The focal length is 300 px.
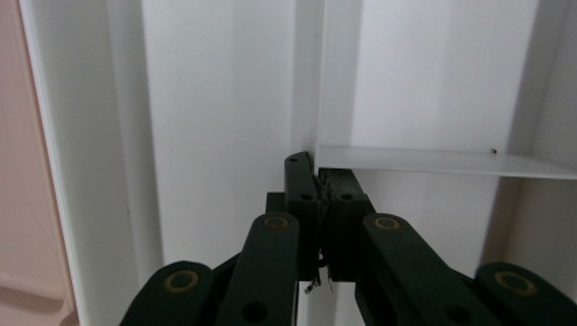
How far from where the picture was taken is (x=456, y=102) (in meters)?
0.147

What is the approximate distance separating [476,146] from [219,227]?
0.149 meters

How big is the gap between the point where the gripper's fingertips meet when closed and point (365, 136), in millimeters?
52

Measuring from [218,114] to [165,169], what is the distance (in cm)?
4.4

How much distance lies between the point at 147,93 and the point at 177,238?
0.087 metres

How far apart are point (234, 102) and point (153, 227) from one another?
91mm

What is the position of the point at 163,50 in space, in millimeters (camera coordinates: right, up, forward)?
(-63, 57, 148)

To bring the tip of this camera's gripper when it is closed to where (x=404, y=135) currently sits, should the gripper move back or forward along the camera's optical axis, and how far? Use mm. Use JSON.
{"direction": "forward", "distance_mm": 37}

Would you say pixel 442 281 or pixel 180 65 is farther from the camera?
pixel 180 65

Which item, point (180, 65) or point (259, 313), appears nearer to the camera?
point (259, 313)

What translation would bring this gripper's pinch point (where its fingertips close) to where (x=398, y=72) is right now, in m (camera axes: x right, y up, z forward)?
(0.043, 0.051, 0.027)

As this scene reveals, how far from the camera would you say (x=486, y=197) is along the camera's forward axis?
16.1cm

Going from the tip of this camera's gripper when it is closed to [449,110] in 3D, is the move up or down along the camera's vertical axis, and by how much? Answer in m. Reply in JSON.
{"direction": "up", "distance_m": 0.034}

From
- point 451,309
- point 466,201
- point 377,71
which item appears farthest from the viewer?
point 466,201

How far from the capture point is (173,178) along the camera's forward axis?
0.555 feet

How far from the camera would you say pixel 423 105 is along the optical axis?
147 millimetres

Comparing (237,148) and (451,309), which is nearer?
(451,309)

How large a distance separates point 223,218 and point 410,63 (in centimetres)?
13.0

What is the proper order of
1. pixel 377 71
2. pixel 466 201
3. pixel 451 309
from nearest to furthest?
pixel 451 309 → pixel 377 71 → pixel 466 201

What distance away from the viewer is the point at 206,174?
6.64 inches

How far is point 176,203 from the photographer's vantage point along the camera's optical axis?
6.83 inches

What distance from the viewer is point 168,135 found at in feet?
0.534

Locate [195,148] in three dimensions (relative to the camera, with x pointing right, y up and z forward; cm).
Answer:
(-5.2, 0.8, 16.5)

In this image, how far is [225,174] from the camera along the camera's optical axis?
0.552ft

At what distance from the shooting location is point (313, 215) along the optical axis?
8.1 cm

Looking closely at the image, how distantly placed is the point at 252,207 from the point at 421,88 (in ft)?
0.360

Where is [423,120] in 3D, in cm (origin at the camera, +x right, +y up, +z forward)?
(6.9, 2.2, 14.9)
